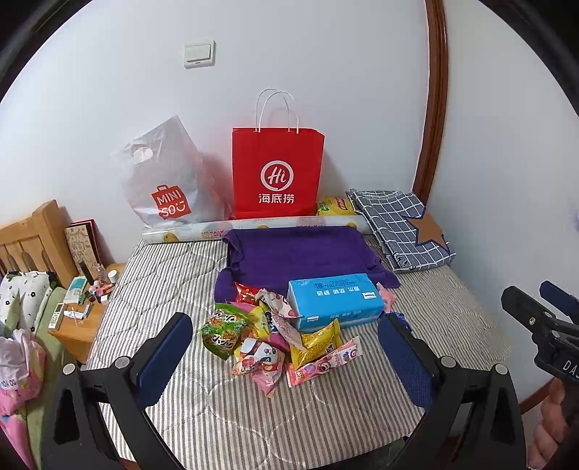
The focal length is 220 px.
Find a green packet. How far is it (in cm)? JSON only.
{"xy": [224, 329], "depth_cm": 28.4}
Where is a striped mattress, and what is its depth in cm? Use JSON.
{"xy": [253, 415], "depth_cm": 24.1}
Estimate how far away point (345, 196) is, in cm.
75.1
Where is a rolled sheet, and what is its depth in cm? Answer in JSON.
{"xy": [250, 223], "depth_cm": 55.9}
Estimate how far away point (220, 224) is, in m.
0.546
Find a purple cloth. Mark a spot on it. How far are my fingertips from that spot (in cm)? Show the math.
Where the fingertips would meet: pixel (285, 309), depth ≈ 13.1 cm
Purple cloth: pixel (300, 256), depth ≈ 53.1 cm
Forward = object depth − fingertip depth = 53.1 − 13.1 = 40.0 cm
Right of the fingertips ≈ 3.5 cm
Down from the fingertips ≈ -2.2 cm
Total distance = √(forward² + right² + down²) = √(40.0² + 3.5² + (-2.2)²) = 40.2 cm
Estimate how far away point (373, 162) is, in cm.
69.1
